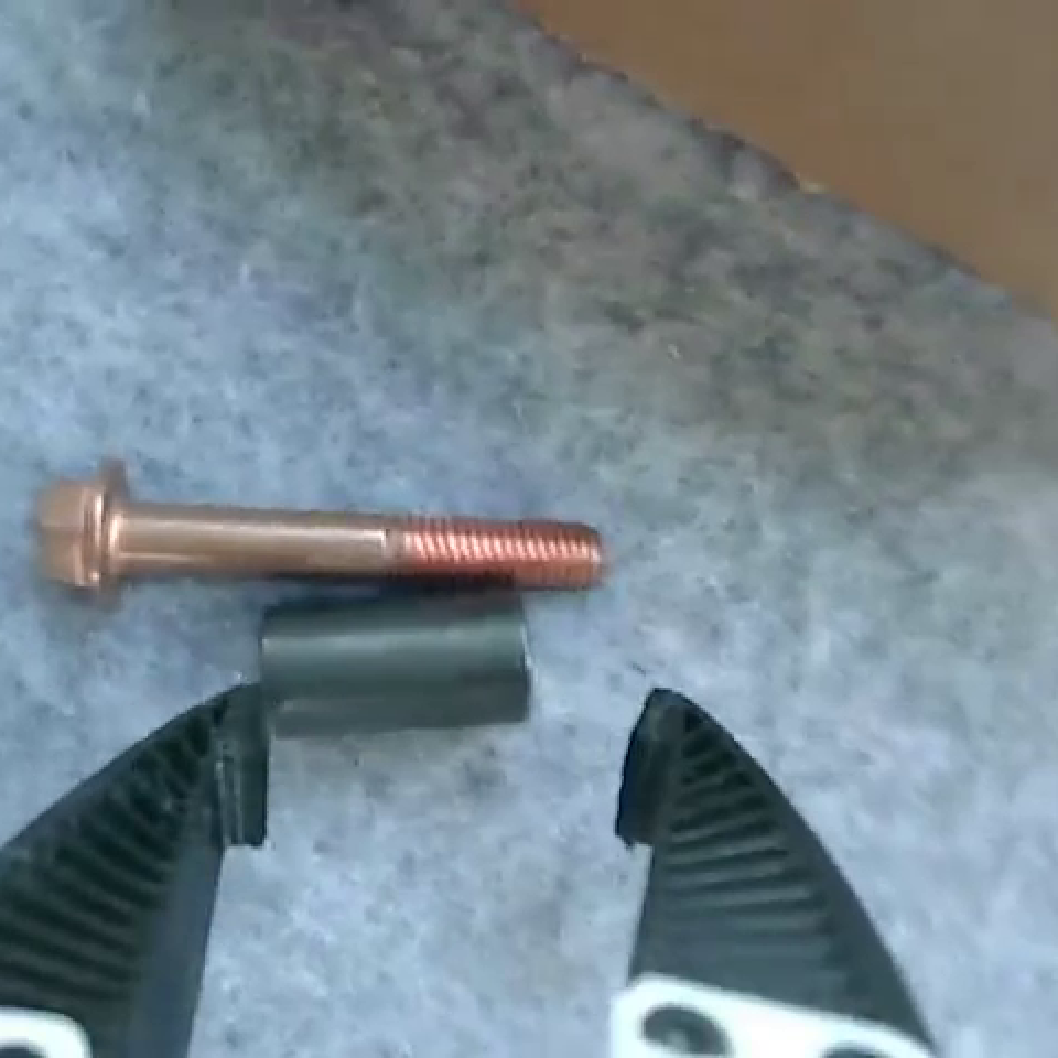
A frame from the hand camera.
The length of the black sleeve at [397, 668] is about 0.037 metres.
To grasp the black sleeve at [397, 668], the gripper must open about 0.018 metres.
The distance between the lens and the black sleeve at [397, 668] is 0.134 metres.
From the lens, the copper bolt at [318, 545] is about 0.136 metres away.
